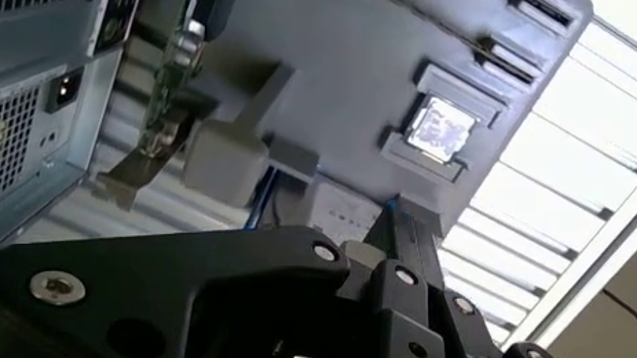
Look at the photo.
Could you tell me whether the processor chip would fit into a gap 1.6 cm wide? no
